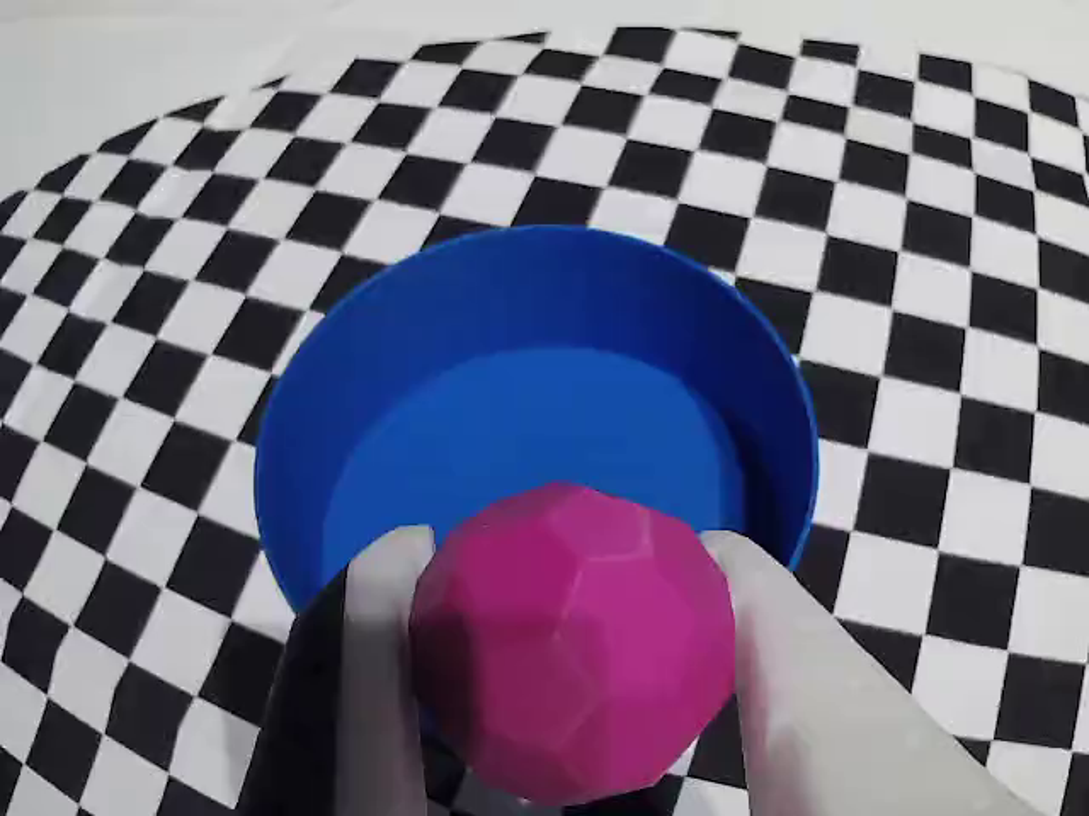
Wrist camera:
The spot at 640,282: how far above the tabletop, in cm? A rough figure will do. ~3 cm
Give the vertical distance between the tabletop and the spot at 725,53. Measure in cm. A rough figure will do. ~0 cm
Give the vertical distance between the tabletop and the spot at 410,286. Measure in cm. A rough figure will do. ~3 cm
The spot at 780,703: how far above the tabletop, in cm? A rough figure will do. ~9 cm
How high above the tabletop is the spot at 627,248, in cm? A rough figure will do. ~4 cm
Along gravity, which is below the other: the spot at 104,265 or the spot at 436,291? The spot at 104,265
